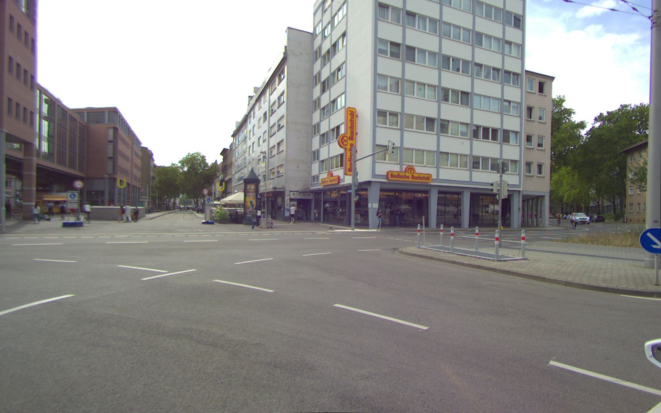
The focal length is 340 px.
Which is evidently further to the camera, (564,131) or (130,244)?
(564,131)

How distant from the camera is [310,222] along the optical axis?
1348 inches

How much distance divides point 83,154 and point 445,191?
229 feet

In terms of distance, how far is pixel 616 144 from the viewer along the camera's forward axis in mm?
64746

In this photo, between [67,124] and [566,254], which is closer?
[566,254]

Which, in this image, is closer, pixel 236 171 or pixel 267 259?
pixel 267 259

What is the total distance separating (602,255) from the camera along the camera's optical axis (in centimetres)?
1316

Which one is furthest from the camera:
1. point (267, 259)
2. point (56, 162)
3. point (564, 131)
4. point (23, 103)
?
point (564, 131)

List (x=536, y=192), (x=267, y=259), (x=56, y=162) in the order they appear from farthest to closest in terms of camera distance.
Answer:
(x=56, y=162) > (x=536, y=192) > (x=267, y=259)

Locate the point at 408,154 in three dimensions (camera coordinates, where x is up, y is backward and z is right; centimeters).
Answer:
(452, -2929, 651)

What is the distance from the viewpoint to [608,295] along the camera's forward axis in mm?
7796

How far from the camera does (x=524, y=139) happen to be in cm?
3923

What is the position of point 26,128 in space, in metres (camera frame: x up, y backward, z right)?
(6.87, -30.04, -27.15)

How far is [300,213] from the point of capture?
1651 inches

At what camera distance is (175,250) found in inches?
465

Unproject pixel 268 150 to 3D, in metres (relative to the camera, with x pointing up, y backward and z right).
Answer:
(7.71, -46.81, -8.96)

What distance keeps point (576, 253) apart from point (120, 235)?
835 inches

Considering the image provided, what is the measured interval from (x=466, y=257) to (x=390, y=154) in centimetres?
1822

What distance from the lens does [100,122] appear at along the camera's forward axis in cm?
6778

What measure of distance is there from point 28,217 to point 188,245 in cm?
2856

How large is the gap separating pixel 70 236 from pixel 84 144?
64.9 meters

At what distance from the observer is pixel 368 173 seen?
90.2 ft

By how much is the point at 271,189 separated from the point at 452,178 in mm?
20039
